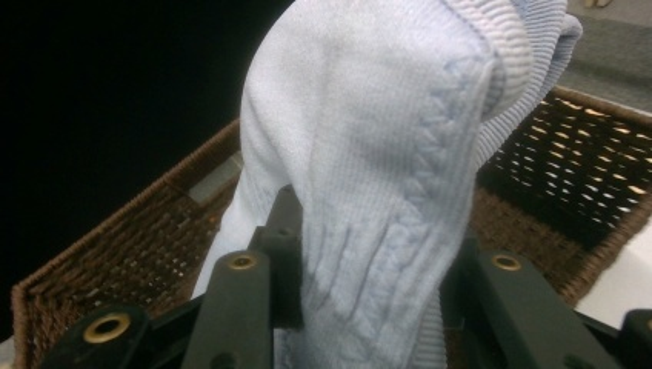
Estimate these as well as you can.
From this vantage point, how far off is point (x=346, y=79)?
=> 0.07 m
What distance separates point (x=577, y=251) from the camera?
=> 0.27 m
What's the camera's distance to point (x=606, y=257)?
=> 0.17 m
